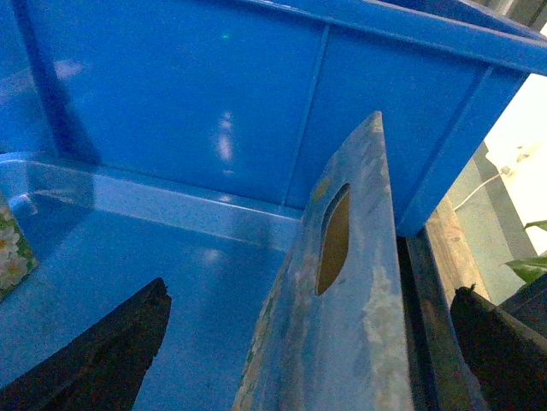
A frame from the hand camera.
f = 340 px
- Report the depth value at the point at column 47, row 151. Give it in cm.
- The point at column 47, row 151 sits about 26.6 cm away.
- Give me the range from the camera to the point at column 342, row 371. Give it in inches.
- That's 2.9 in.
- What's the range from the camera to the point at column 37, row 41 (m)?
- About 0.208 m.
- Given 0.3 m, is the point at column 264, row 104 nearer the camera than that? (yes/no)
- Yes.
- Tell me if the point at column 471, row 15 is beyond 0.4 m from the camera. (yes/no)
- No.
